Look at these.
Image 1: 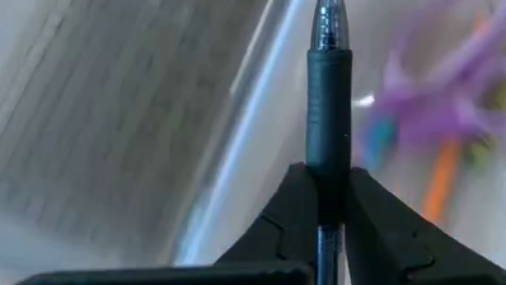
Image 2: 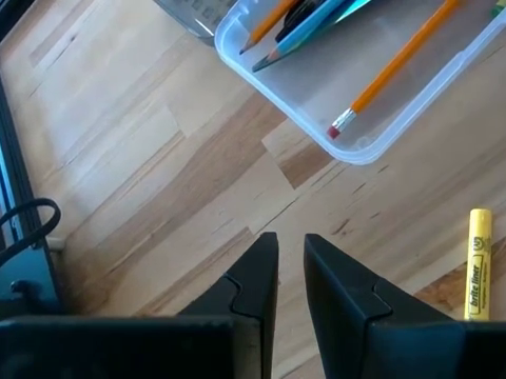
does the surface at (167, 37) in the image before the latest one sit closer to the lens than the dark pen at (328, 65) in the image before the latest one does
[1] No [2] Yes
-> [1] No
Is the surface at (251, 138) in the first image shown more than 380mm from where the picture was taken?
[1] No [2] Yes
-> [1] No
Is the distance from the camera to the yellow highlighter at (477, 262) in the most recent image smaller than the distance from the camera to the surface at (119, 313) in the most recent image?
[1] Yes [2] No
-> [1] Yes
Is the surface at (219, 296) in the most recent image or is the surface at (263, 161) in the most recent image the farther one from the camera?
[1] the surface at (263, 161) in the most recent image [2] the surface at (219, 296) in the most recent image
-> [1] the surface at (263, 161) in the most recent image
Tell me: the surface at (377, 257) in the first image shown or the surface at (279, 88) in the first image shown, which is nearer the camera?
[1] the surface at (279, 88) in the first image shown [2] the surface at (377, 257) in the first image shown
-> [2] the surface at (377, 257) in the first image shown
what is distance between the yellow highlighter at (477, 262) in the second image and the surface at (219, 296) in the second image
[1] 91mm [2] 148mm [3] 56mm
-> [2] 148mm
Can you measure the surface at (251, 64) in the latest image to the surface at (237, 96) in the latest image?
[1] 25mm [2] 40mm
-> [1] 25mm
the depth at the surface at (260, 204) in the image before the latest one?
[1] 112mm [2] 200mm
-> [2] 200mm
